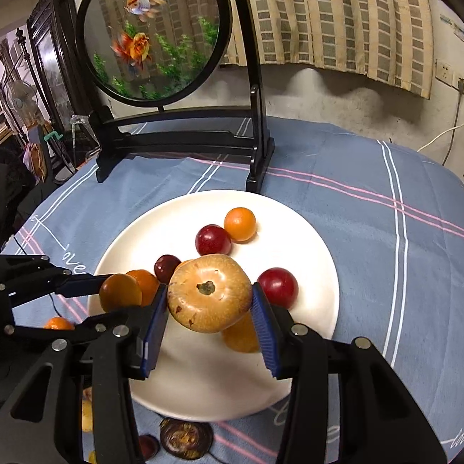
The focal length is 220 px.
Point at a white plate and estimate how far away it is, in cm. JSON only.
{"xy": [201, 381], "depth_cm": 16.2}
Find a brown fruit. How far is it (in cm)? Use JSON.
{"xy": [209, 295], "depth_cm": 10.5}
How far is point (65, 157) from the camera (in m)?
1.598
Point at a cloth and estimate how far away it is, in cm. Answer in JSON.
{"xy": [395, 220], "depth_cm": 21.0}
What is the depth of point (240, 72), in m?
0.758
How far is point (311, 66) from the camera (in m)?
0.598
